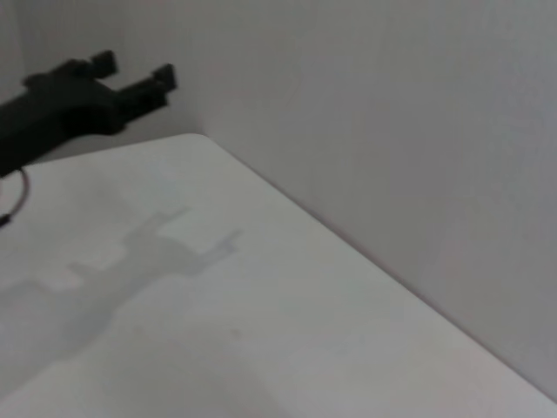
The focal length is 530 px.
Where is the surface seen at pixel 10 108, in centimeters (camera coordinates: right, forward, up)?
(-15.8, 30.7, 5.9)

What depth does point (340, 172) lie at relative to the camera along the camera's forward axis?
20.84 inches

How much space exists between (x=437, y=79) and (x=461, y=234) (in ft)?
0.416

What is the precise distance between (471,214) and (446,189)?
28mm

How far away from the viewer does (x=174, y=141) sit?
696mm

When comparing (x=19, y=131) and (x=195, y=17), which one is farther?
(x=195, y=17)

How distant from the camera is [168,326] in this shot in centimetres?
43.2

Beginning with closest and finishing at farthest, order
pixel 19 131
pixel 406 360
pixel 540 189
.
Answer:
pixel 19 131 < pixel 540 189 < pixel 406 360

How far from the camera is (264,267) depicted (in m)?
0.508

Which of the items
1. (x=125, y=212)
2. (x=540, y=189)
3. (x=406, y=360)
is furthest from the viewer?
(x=125, y=212)

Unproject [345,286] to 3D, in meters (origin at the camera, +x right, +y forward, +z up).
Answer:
(0.058, 0.500, -0.073)

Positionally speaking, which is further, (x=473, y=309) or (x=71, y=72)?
(x=473, y=309)

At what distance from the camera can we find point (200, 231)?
0.543 metres

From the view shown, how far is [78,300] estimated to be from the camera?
1.456ft

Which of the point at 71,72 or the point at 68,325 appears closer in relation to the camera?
the point at 71,72

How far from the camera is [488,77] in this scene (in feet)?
1.231

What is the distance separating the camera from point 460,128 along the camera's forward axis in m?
0.405

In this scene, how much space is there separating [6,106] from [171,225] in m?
0.253

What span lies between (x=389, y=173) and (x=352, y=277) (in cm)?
10.8

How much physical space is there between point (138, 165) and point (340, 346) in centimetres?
34.0

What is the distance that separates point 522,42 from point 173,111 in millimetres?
508

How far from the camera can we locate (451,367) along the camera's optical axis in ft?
1.430

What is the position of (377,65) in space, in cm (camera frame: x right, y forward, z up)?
(7.9, 45.0, 12.3)
